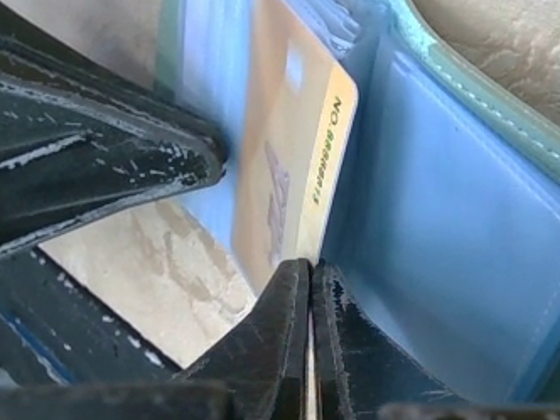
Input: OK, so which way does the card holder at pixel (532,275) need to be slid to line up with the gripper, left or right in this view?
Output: left
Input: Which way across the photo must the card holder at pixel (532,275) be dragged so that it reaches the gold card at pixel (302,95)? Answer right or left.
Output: left
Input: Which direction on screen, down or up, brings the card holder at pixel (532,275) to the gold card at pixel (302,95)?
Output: up
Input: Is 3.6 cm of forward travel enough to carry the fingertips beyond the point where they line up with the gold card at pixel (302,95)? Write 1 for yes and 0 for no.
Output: 1
